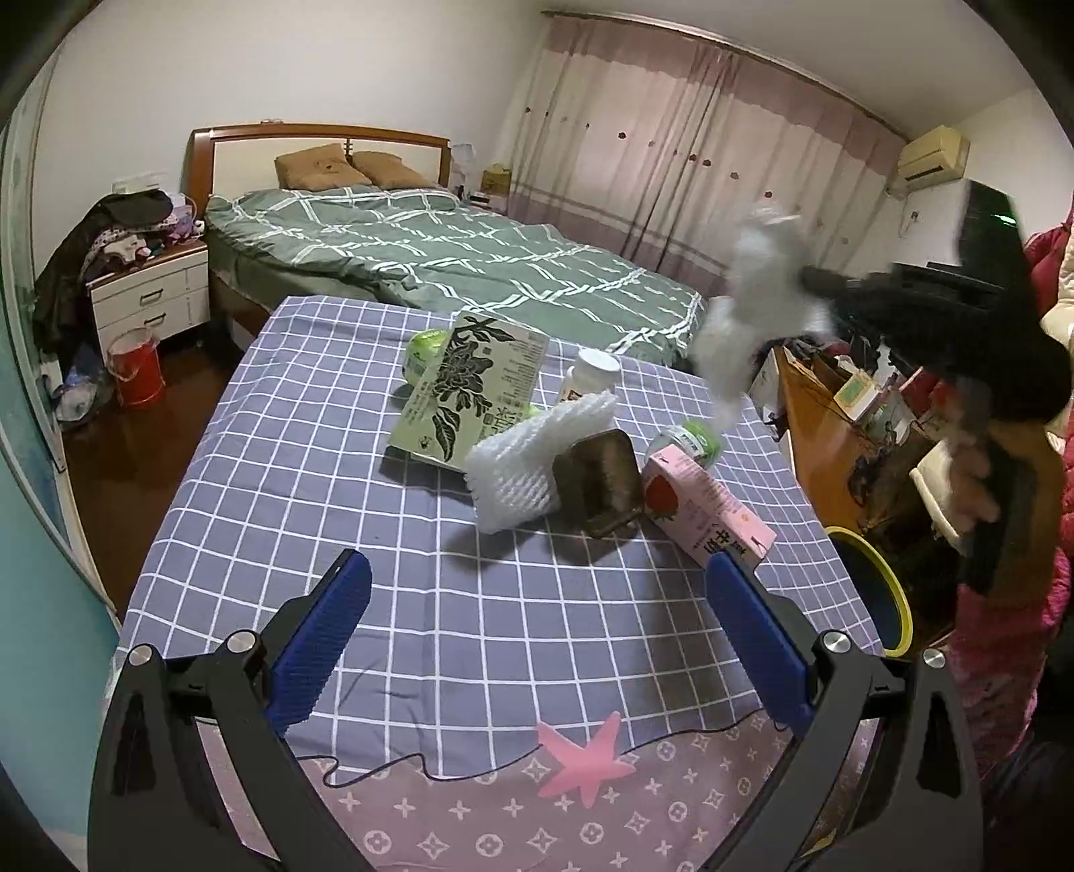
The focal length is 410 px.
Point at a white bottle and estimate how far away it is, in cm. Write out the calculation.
Location: (591, 371)
Opposite edges: (564, 376), (621, 368)
Span in pixels = sqrt((621 - 564)^2 + (376 - 368)^2) = 58 px
True span ≈ 4.9 cm
Depth = focal length * true span / span in pixels = 410 * 4.9 / 58 = 34.6 cm
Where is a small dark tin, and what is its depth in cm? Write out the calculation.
Location: (598, 483)
Opposite edges: (585, 439), (612, 534)
Span in pixels = sqrt((612 - 585)^2 + (534 - 439)^2) = 99 px
True span ≈ 7.4 cm
Depth = focal length * true span / span in pixels = 410 * 7.4 / 99 = 30.6 cm
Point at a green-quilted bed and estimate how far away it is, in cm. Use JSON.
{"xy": [470, 254], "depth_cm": 143.6}
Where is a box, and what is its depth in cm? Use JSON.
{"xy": [470, 386], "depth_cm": 29.8}
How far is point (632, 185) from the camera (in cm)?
263.6
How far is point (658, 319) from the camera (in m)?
1.440
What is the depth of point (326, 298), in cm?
43.5
